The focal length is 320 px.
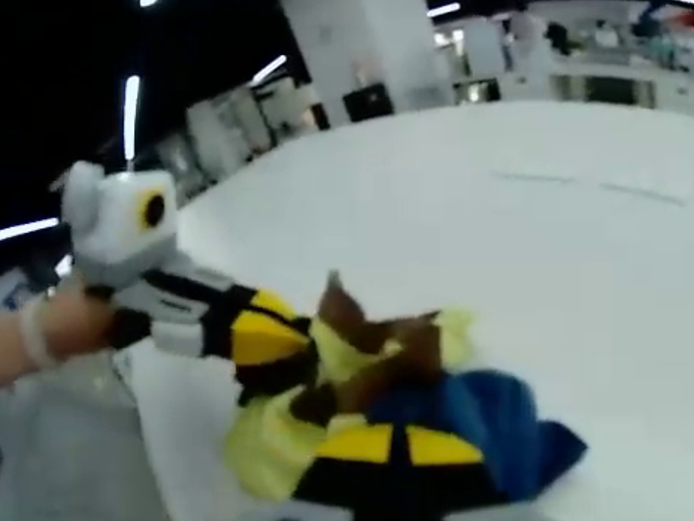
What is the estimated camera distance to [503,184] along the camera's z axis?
0.388 m

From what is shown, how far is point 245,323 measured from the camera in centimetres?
17.5

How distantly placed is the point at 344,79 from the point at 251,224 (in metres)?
2.583

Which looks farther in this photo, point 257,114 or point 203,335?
point 257,114

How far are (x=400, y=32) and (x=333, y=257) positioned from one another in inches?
113.39

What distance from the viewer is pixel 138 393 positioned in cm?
32.9

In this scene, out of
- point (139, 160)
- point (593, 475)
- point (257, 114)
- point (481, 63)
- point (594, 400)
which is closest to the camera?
point (593, 475)

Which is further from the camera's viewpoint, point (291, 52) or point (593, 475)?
point (291, 52)

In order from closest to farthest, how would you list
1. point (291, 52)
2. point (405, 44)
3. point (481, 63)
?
point (481, 63) → point (405, 44) → point (291, 52)

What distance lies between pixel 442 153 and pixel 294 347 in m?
0.533

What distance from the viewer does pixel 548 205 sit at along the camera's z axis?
1.012ft

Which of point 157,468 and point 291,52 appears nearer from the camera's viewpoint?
point 157,468

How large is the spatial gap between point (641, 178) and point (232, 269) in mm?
640

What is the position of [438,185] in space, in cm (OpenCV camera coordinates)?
(13.7, -11.6, 45.7)

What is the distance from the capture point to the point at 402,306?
10.66 inches

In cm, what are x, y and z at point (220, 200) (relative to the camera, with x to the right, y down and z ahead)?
(-48.3, -22.6, 110.4)

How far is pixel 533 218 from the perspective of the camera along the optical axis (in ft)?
0.978

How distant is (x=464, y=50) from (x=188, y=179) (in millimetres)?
4743

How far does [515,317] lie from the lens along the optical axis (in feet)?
0.691

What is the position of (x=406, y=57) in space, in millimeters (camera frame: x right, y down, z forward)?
(473, -1880, 2408)

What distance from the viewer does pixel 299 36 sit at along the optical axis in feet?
8.535

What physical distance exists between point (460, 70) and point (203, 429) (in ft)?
8.992

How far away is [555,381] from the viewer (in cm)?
15.4
